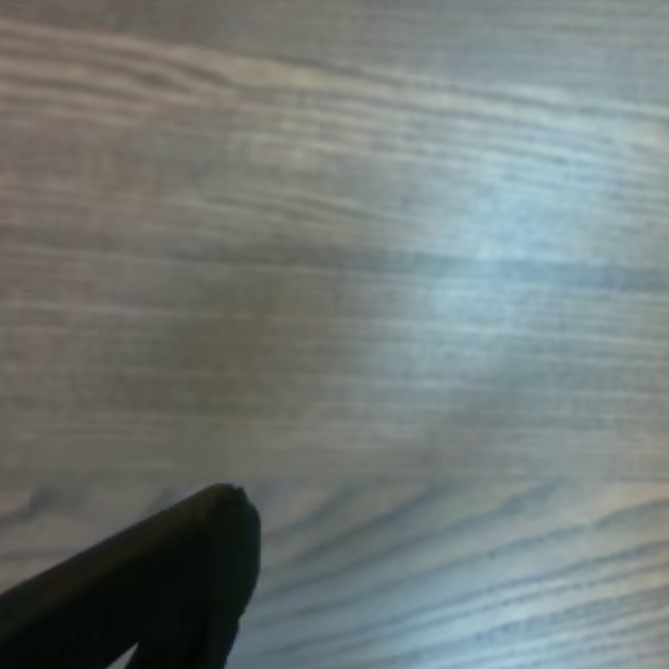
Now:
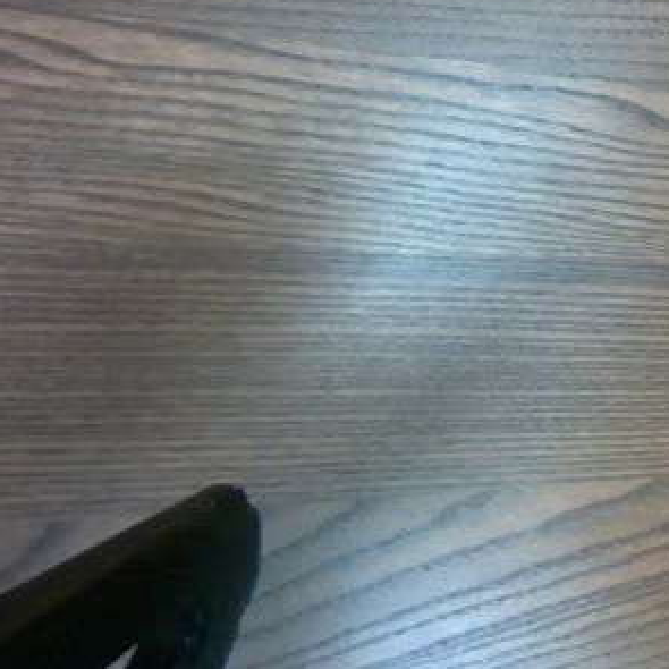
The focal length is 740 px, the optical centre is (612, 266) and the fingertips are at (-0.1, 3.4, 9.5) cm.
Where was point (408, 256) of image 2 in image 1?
[485, 260]
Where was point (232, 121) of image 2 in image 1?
[336, 136]
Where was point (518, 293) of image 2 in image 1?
[584, 299]
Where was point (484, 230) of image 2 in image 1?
[553, 239]
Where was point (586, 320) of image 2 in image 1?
[646, 327]
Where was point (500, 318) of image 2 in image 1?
[566, 322]
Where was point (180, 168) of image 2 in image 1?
[290, 177]
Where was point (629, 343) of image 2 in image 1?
out of view
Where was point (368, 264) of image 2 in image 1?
[449, 267]
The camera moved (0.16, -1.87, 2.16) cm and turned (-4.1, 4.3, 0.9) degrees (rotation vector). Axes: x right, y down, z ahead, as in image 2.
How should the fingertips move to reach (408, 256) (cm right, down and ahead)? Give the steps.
Same point in image 1: (485, 260)
Lens distortion: small
Corrected for the turn = (485, 260) rotated by (4.1, -4.3, -0.9) degrees = (426, 209)
Shift in y = 209 - 256 = -47 px
Pixels from centre = 209 - 266 = -57 px
Depth = (focal length * move down - pixels from centre * move ahead) / shift = (740 * (-1.87) - (-57) * 2.16) / (-47) = (-1383.8 - (-123.12)) / (-47) = -1260.68 / (-47) = 26.8 cm
Right of the camera = (x - centre x) * depth / focal length = (408 - 612) * 26.8 / 740 = -7.4 cm
Down from the camera = (y - centre y) * depth / focal length = (256 - 266) * 26.8 / 740 = -0.4 cm
From the fingertips = (right, down, depth) - fingertips = (-7.4, -0.4, 26.8) - (-0.1, 3.4, 9.5) = (-7.3, -3.8, 17.3) cm
Between the fingers? no
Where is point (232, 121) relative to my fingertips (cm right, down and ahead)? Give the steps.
Same point in image 1: (336, 136)
Lens distortion: small
Corrected for the turn = (336, 136) rotated by (4.1, -4.3, -0.9) degrees = (263, 81)
Shift in y = 81 - 121 = -40 px
Pixels from centre = 81 - 266 = -185 px
Depth = (focal length * move down - pixels from centre * move ahead) / shift = (740 * (-1.87) - (-185) * 2.16) / (-40) = (-1383.8 - (-399.6)) / (-40) = -984.2 / (-40) = 24.6 cm
Right of the camera: about -12.8 cm
Down from the camera: about -4.9 cm
From the fingertips = (right, down, depth) - fingertips = (-12.8, -4.9, 24.6) - (-0.1, 3.4, 9.5) = (-12.7, -8.3, 15.1) cm
Between the fingers? no
